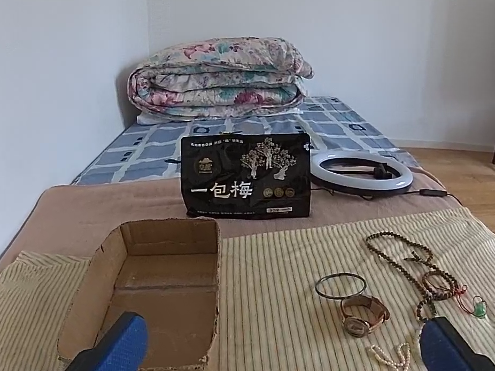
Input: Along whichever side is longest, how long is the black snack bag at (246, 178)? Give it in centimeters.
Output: 23.4
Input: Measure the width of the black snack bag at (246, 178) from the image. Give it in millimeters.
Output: 152
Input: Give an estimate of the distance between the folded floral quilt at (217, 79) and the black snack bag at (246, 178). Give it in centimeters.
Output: 80.4
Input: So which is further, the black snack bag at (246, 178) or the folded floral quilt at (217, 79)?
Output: folded floral quilt
